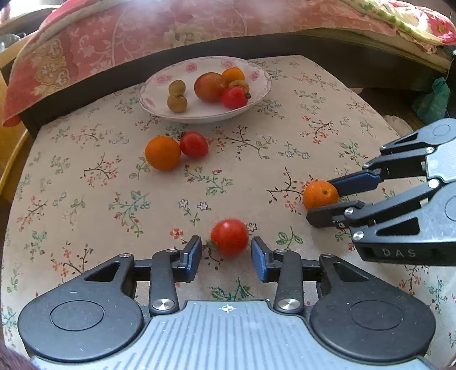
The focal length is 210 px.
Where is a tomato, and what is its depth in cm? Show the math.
Position in the image: (229, 237)
Opposite edges: (220, 221), (241, 252)
Size in pixels = √((241 − 220)² + (252 − 221)²) = 37 px
Real size ≈ 2.7 cm
Depth = focal length × real size ÷ size in pixels = 210 × 2.7 ÷ 37 = 15.3 cm
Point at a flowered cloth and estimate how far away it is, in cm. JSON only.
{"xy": [85, 199], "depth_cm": 20.1}
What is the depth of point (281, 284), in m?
0.074
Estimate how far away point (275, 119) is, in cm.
26.3
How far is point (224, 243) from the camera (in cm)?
14.6
